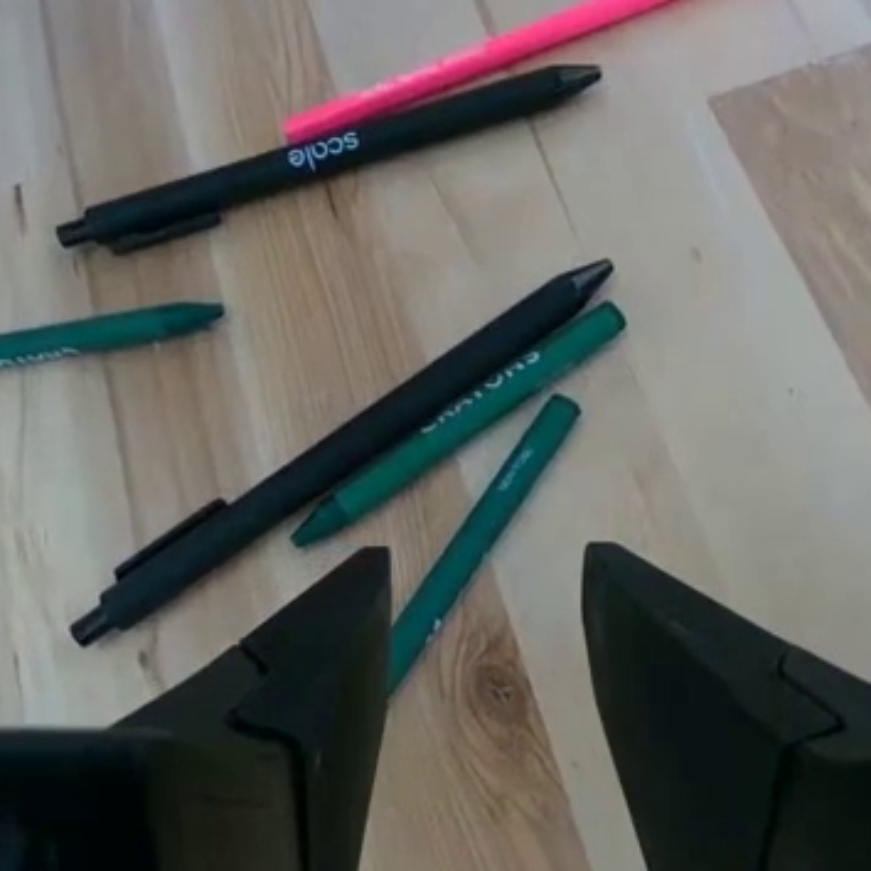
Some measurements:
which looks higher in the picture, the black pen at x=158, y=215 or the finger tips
the black pen at x=158, y=215
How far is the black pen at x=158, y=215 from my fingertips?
about 14.5 centimeters
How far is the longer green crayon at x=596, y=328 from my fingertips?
about 8.7 centimeters
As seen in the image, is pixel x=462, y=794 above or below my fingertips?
below
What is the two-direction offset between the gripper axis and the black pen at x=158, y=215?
left: 7.8 centimeters / up: 4.1 centimeters
